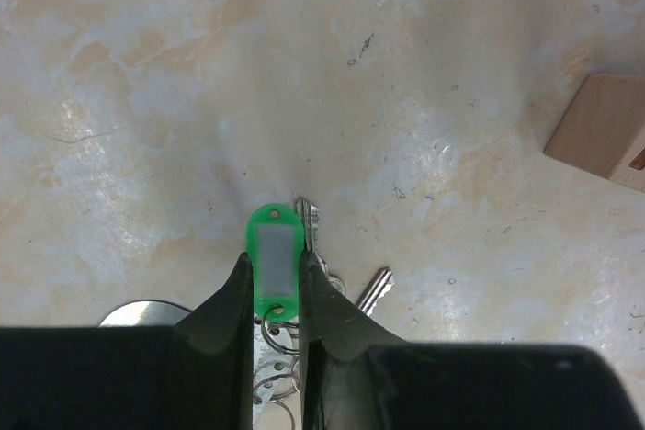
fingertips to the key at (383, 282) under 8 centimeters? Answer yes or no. yes
